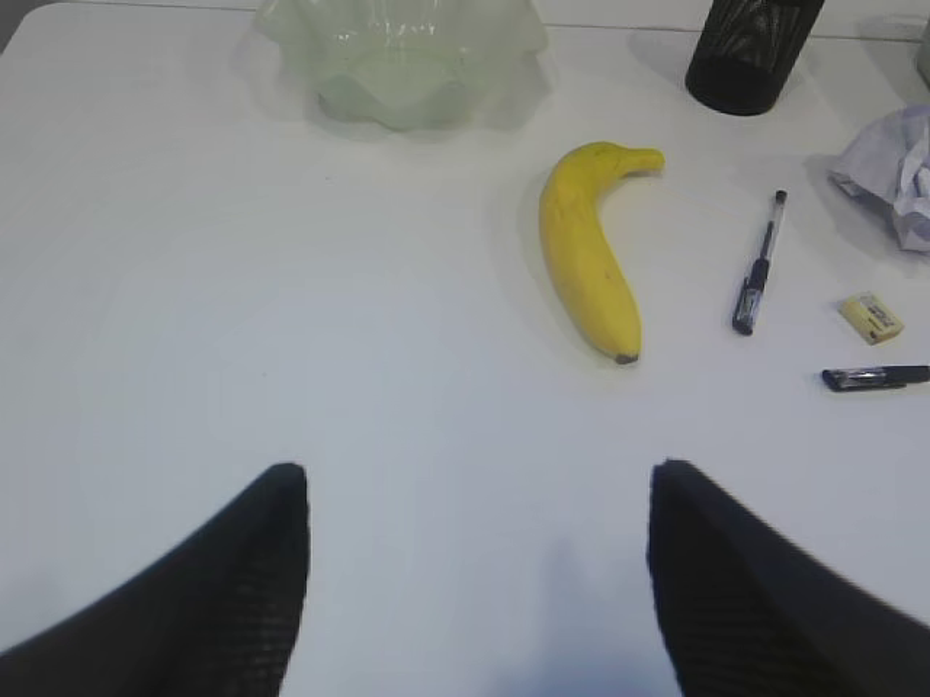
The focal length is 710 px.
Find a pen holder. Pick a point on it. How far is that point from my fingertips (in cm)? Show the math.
Where the fingertips would meet: pixel (479, 511), depth ≈ 12.0 cm
Pen holder: pixel (750, 42), depth ≈ 56.1 cm
Forward = object depth - fingertip depth = 56.1 - 12.0 = 44.1 cm
Right of the fingertips ≈ 21.9 cm
Down from the fingertips ≈ -25.1 cm
Straight-line distance = sqrt(forward^2 + right^2 + down^2) = sqrt(44.1^2 + 21.9^2 + (-25.1)^2) = 55.3 cm
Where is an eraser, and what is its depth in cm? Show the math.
Pixel: (863, 311)
Edge pixels: (858, 331), (884, 305)
Span in pixels = sqrt((884 - 858)^2 + (331 - 305)^2) = 37 px
Actual span ≈ 2.5 cm
Distance from the camera = focal length * actual span / span in pixels = 710 * 2.5 / 37 = 48.0 cm
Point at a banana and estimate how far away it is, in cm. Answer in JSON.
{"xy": [596, 294], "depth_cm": 42.3}
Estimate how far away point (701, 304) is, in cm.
46.7
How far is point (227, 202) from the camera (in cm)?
48.8
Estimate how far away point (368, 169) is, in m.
0.523
